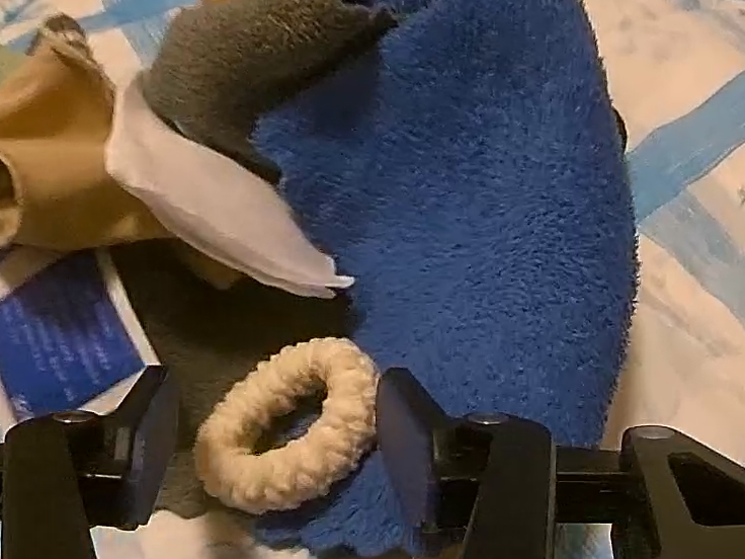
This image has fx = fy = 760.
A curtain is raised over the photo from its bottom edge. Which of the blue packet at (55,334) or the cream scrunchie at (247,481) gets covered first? the cream scrunchie
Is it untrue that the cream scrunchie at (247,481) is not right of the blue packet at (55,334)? yes
